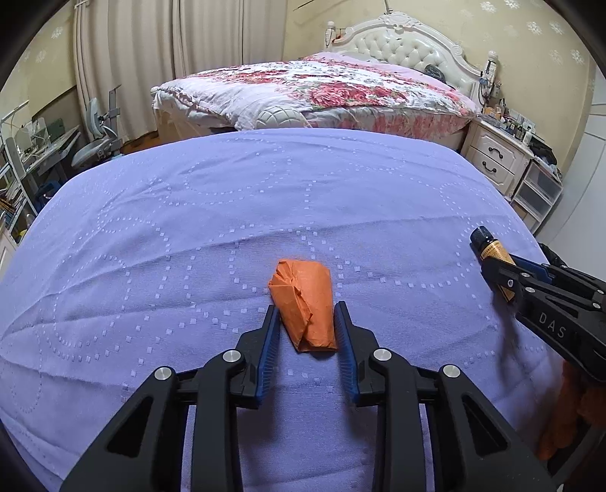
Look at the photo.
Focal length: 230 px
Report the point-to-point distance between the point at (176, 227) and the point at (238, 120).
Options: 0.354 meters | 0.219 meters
0.354 meters
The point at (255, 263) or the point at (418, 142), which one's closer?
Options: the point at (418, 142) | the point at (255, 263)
the point at (255, 263)
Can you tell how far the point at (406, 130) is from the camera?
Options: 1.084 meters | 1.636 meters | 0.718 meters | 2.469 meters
0.718 meters
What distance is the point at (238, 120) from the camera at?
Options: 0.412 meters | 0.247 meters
0.412 meters
